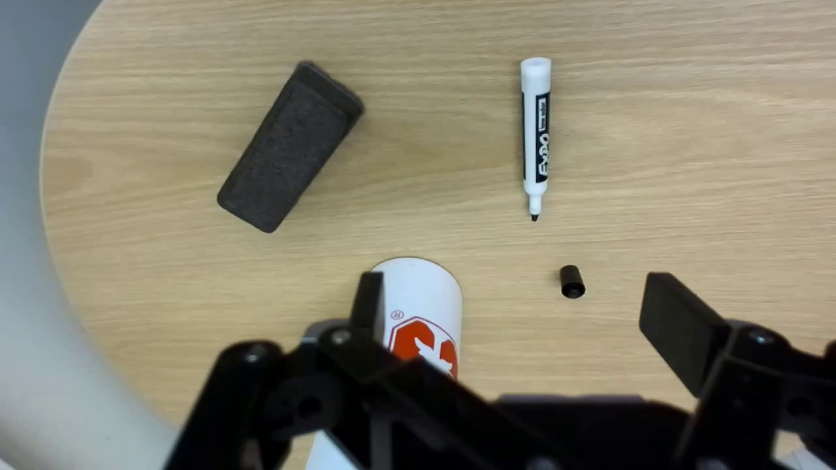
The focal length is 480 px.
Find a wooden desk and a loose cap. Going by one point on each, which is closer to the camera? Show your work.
Wooden desk: at (718, 164), depth ≈ 32.9 cm
Loose cap: at (573, 282), depth ≈ 37.3 cm
Depths: 32.9 < 37.3
Closer to the camera: wooden desk
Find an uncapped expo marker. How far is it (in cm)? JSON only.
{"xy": [535, 134], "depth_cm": 31.2}
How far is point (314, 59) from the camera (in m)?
0.316
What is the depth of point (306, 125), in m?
0.314
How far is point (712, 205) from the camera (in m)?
0.346
